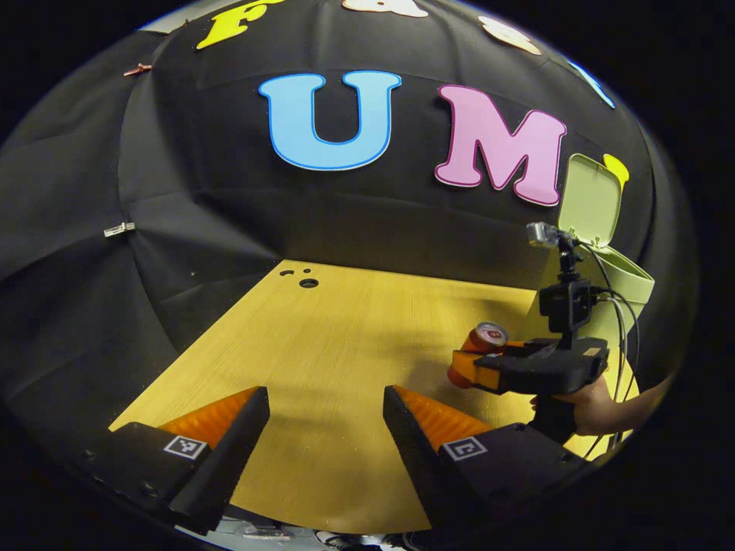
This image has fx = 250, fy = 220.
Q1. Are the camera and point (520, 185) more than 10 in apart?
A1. yes

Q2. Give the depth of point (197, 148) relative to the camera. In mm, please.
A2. about 472 mm

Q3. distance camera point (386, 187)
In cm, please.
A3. about 55 cm

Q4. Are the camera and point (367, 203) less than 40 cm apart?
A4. no

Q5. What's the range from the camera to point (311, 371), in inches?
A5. about 15 in

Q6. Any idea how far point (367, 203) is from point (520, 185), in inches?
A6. about 16 in

